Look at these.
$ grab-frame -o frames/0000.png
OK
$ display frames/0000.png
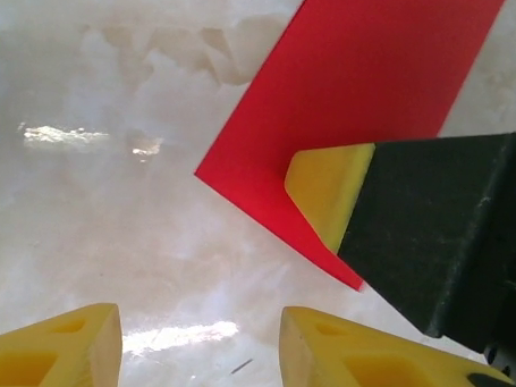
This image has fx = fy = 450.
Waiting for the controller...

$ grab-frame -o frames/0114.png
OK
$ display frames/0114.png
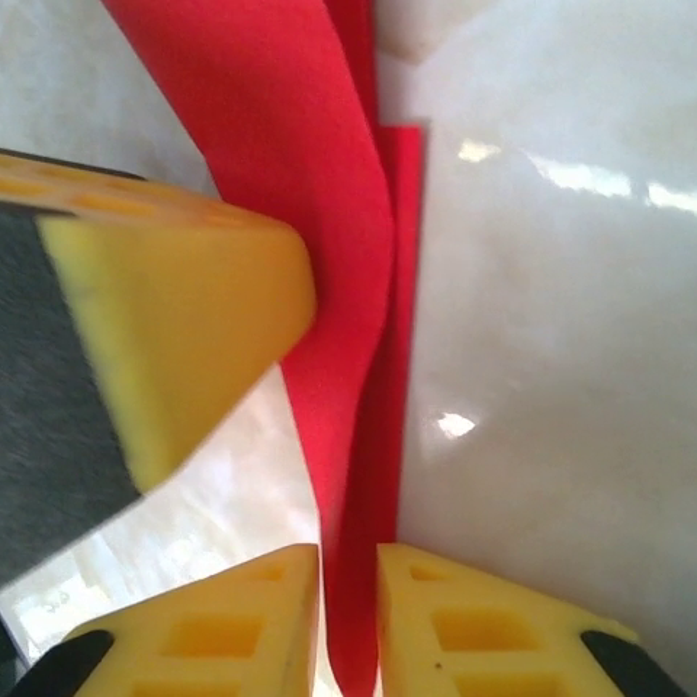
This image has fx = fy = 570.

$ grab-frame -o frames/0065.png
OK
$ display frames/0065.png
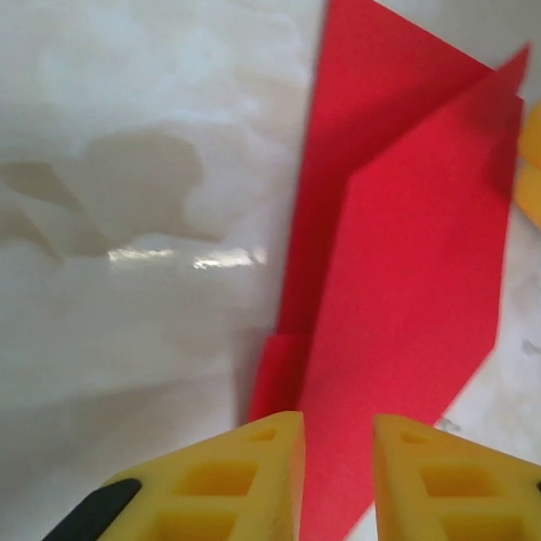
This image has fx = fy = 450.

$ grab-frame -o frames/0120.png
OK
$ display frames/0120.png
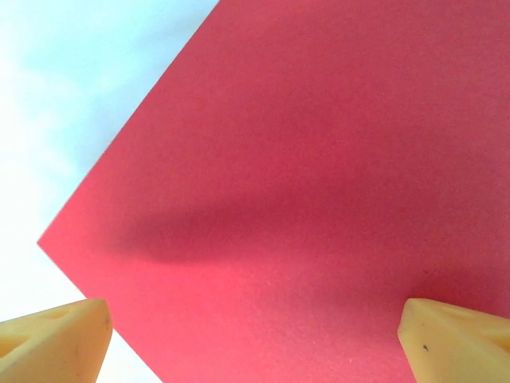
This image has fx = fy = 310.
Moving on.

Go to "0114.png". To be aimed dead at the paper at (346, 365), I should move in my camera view up.
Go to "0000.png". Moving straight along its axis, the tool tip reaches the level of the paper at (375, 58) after 0.133 m.
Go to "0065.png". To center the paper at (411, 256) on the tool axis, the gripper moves 0.023 m to the right and 0.013 m up.
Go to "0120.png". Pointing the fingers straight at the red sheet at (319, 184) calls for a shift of 0.018 m to the right and 0.036 m up.
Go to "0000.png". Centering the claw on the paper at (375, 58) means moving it 0.079 m to the right and 0.027 m up.
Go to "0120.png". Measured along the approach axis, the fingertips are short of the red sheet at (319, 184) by 0.013 m.
